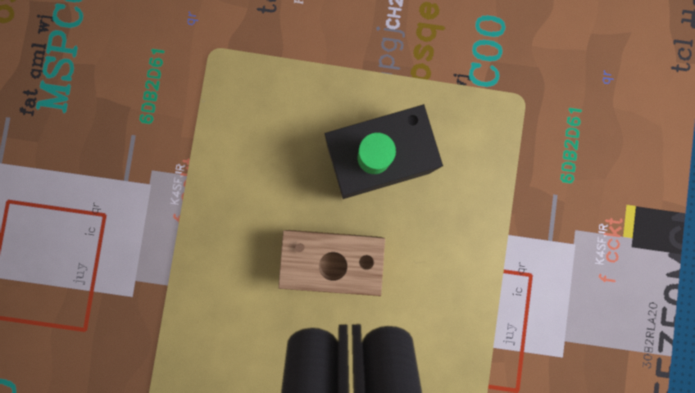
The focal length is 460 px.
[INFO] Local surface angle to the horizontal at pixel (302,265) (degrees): 0
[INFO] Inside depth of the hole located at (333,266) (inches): 1.0
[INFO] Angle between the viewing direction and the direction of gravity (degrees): 3
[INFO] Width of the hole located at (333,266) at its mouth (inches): 0.9
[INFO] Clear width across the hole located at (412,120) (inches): 0.3
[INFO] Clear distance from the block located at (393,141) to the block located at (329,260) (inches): 1.1
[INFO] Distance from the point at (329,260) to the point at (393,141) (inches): 4.3
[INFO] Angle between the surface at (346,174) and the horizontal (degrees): 0
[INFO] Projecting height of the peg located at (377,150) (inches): 1.3
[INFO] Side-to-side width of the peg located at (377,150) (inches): 0.9
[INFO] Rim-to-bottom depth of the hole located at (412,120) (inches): 0.2
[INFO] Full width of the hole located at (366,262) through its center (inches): 0.4
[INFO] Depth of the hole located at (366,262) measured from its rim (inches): 0.6
